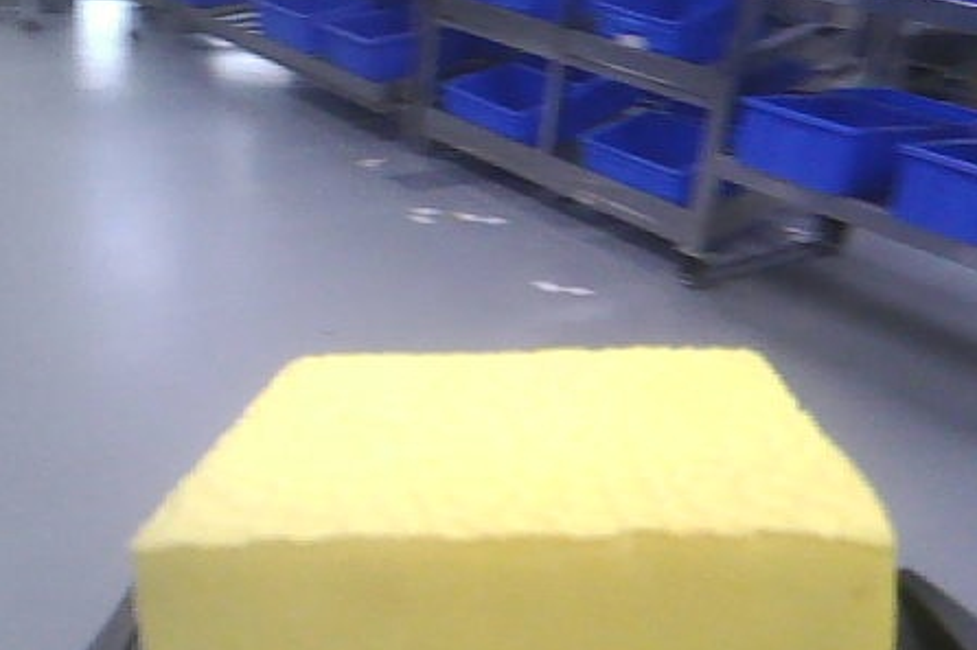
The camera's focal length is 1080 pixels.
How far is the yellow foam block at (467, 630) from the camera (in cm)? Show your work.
Actual size ≈ 5.7 cm
Endpoints: (141, 630), (894, 630)
Apparent size = 894 − 141 = 753 px
Distance = focal length × actual size ÷ apparent size = 1080 × 5.7 ÷ 753 = 8.2 cm
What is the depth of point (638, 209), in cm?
302.6
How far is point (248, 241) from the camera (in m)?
2.806
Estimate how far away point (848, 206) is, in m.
2.435
